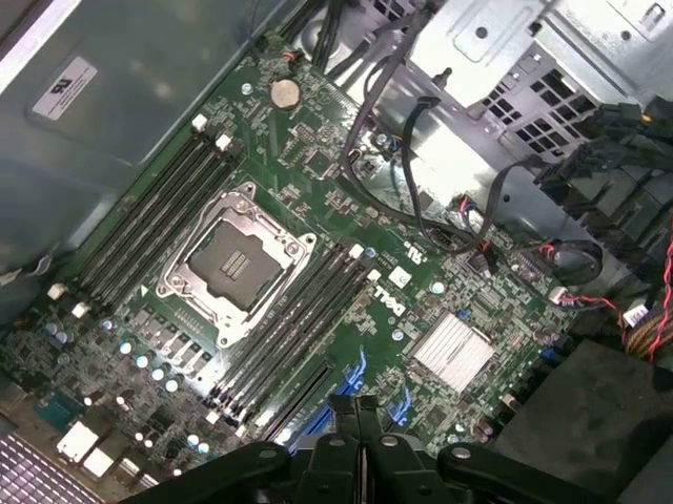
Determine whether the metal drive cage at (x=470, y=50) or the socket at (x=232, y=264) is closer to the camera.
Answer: The metal drive cage
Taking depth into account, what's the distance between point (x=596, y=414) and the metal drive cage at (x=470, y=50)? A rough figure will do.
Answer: About 21 cm
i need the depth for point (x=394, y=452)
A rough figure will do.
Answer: About 10 cm
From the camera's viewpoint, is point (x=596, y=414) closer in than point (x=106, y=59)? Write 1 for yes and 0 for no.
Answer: 0
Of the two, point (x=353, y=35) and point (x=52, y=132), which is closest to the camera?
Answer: Point (x=52, y=132)
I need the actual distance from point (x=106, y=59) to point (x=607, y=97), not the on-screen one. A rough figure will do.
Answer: About 25 cm
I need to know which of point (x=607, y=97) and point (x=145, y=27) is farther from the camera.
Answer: Point (x=607, y=97)
